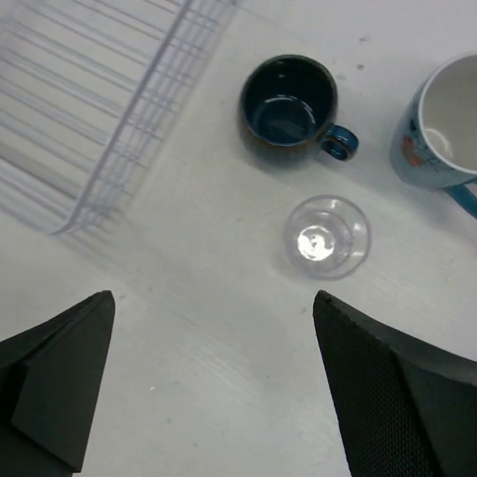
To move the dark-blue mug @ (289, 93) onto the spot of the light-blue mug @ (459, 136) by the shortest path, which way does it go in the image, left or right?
right
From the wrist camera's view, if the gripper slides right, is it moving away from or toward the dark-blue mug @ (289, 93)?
toward
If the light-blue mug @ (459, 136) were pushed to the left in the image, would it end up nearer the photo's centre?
yes
